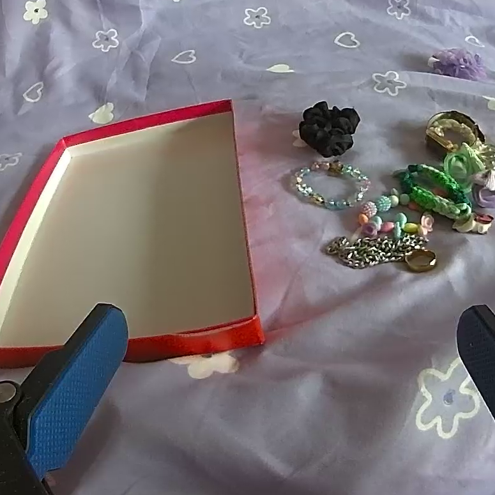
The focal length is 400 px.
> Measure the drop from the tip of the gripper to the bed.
The tips are 6.9cm up.
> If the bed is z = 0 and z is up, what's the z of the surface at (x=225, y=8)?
It's 3.7cm up.
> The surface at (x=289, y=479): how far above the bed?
Its height is 0.0cm.
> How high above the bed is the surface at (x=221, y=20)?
Its height is 2.1cm.
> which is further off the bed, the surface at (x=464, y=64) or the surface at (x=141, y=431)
The surface at (x=464, y=64) is higher.
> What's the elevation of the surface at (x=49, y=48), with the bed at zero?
It's 1.7cm up.
